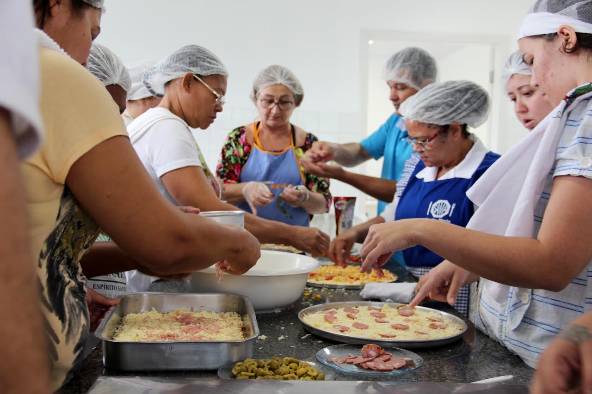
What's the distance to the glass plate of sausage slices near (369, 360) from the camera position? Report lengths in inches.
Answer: I'd say 61.3 in.
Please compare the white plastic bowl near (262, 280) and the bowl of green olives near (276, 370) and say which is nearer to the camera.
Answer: Pretty sure it's the bowl of green olives.
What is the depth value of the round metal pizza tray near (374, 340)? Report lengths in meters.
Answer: I'd say 1.647 m.
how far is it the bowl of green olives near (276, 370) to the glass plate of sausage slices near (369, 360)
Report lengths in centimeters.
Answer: About 20.3 cm.
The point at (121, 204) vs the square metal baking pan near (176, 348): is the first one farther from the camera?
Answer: no
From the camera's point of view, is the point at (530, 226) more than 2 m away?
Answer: no
